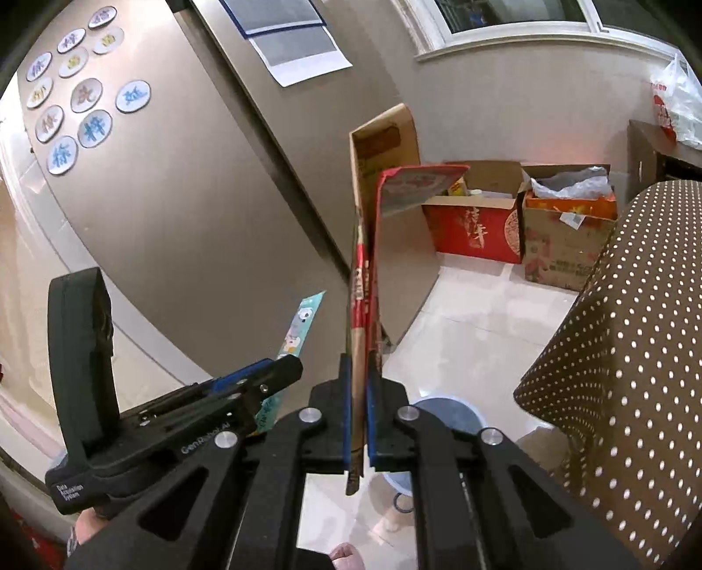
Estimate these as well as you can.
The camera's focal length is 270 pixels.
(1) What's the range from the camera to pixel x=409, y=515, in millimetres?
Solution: Approximately 561 millimetres.
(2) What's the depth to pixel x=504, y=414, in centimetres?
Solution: Approximately 66.8 centimetres.
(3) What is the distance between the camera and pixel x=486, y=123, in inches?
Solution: Approximately 33.8 inches.
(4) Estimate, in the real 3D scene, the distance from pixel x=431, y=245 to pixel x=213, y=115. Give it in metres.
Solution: Approximately 0.935 metres.
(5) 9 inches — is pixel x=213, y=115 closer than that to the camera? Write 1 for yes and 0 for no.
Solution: 0
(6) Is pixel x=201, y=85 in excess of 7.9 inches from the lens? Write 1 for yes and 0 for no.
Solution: 1
